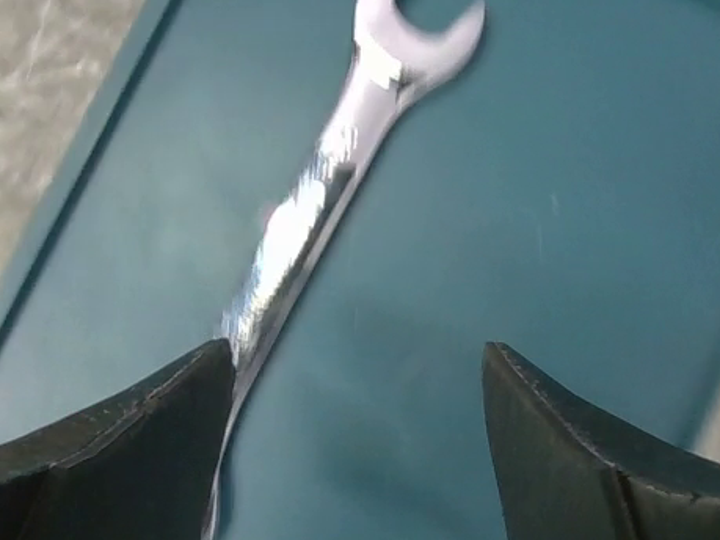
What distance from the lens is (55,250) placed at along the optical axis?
211 millimetres

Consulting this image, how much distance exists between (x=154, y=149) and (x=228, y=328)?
66 mm

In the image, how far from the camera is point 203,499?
4.95 inches

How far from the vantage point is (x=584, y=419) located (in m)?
0.093

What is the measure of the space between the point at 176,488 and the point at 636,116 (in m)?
0.182

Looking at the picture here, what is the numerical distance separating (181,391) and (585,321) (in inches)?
5.45

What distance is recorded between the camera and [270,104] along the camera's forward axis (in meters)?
0.213

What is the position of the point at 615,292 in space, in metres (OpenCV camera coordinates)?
(0.084, 0.007, 0.201)

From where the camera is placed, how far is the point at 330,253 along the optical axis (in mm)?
207

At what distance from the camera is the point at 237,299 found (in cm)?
20.7

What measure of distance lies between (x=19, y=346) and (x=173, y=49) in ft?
0.372

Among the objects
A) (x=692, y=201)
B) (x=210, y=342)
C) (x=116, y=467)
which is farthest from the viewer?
(x=692, y=201)

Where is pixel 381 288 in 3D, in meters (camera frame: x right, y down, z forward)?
(0.007, 0.006, 0.205)

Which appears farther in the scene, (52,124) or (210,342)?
(52,124)

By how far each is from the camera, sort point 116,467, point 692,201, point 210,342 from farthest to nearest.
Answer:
point 692,201
point 210,342
point 116,467

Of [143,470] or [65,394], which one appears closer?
[143,470]

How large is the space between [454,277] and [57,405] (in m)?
0.139

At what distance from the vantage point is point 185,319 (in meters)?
0.207

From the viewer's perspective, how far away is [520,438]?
0.349 feet

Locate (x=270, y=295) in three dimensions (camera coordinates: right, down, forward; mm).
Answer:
(-29, 9, 204)

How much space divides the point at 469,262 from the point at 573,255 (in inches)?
1.35

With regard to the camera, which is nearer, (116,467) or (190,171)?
(116,467)

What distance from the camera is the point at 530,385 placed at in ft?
0.358
